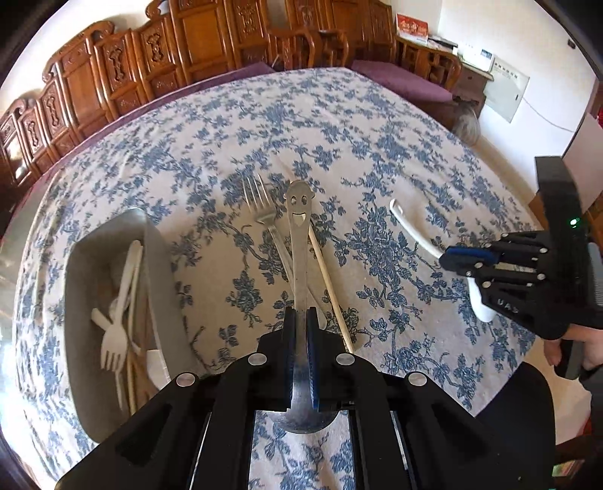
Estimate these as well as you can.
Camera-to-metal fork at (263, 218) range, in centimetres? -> 23.6 cm
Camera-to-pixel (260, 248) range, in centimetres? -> 22.1 cm
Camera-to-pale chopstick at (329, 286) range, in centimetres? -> 19.8 cm
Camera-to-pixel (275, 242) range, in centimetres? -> 22.1 cm
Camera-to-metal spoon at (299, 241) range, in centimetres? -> 12.2 cm
